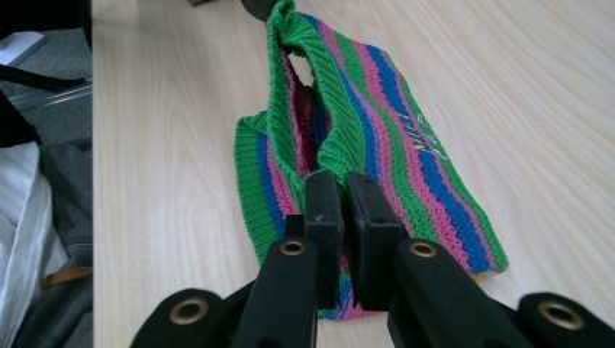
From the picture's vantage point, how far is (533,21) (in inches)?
10.45

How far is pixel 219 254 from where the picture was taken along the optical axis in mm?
195

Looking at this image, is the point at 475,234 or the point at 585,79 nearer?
the point at 475,234

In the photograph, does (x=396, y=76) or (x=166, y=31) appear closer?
(x=396, y=76)

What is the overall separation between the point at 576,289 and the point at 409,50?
199 mm

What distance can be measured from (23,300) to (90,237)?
0.229ft

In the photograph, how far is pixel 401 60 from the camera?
0.847ft

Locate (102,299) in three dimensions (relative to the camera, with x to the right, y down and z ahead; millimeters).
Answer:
(-123, 76, 189)

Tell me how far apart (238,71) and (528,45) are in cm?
23.9

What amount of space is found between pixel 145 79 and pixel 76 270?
0.613ft

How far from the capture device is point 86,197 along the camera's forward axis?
0.33 metres

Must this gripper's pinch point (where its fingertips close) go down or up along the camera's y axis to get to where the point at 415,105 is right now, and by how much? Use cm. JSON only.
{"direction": "up", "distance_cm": 5.6}

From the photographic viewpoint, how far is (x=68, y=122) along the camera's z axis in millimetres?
1115

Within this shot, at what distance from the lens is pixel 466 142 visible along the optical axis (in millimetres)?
217

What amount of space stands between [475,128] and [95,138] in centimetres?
28.9

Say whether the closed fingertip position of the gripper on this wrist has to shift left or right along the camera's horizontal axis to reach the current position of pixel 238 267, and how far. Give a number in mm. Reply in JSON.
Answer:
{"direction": "left", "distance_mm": 50}

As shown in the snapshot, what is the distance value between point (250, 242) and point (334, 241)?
135mm

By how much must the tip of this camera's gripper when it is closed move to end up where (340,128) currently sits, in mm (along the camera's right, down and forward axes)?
(3, -23, 5)

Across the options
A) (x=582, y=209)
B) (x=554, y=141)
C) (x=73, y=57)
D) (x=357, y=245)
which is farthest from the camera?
(x=73, y=57)

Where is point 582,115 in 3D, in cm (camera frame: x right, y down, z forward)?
(19.2, -4.1, 21.8)

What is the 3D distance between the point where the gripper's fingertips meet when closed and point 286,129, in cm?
3.2

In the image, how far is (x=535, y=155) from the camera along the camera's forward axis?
0.21 metres

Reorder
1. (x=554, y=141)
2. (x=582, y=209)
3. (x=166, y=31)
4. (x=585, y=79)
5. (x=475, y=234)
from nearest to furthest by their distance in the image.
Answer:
(x=475, y=234) < (x=582, y=209) < (x=554, y=141) < (x=585, y=79) < (x=166, y=31)

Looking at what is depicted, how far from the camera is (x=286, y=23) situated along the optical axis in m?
0.15

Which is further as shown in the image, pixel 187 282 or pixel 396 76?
pixel 396 76

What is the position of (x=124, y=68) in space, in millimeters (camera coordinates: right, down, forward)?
(-168, -96, 287)

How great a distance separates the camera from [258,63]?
273mm
